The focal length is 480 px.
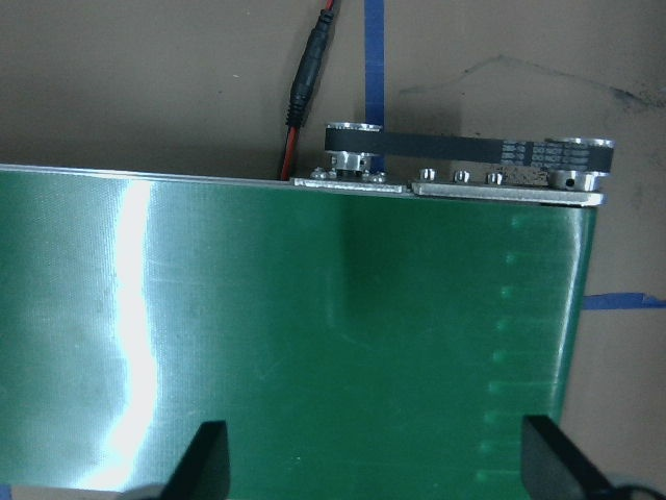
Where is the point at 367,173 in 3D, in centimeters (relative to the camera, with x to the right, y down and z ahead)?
(1.3, -3.4, 22.2)

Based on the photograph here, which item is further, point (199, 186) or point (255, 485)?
point (255, 485)

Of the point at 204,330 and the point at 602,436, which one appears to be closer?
the point at 204,330

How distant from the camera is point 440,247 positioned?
20.5 cm

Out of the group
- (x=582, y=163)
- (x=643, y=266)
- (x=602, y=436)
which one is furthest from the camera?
(x=602, y=436)

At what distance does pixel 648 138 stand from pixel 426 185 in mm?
154

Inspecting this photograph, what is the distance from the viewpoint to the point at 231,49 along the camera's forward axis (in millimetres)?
254

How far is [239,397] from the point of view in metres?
0.22

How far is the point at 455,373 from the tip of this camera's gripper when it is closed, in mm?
70

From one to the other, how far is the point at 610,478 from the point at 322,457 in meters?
0.21

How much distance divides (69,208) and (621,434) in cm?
33.7

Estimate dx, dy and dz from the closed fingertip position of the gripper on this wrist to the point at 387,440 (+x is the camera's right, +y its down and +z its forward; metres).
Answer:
(0.011, 0.029, 0.063)

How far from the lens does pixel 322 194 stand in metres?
0.20

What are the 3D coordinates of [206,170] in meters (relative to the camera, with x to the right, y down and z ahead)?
(-0.074, -0.043, 0.267)

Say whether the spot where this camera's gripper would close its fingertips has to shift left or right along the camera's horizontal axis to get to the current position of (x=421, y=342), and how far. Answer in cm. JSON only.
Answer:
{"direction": "right", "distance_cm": 2.6}

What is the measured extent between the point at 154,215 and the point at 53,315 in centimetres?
6.6

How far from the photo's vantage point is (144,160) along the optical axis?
26.7 cm

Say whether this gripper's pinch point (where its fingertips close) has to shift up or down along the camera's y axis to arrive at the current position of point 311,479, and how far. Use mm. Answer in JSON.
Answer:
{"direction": "down", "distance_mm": 49}

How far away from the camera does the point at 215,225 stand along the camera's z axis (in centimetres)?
20.4

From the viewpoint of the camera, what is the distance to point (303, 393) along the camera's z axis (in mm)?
219

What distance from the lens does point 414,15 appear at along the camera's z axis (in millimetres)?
250

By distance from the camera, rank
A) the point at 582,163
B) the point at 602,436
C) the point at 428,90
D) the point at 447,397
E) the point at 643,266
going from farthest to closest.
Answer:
the point at 602,436
the point at 643,266
the point at 428,90
the point at 447,397
the point at 582,163

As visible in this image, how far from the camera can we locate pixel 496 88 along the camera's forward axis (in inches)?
10.13

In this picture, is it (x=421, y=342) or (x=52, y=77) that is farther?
(x=52, y=77)

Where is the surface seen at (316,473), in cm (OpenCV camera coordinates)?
(-1.1, 10.6, 22.5)

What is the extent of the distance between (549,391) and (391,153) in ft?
0.42

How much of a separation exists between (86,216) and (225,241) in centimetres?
6.0
